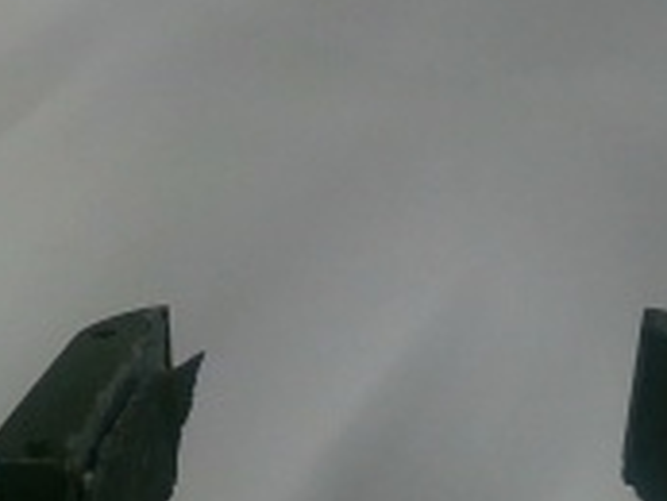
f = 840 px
pixel [318, 371] z distance from camera: 19.1 centimeters
camera range to pixel [549, 113]: 24.3 centimeters
pixel [514, 206] camera range: 22.3 centimeters
farther object (pixel [580, 1] | pixel [495, 167]): pixel [580, 1]
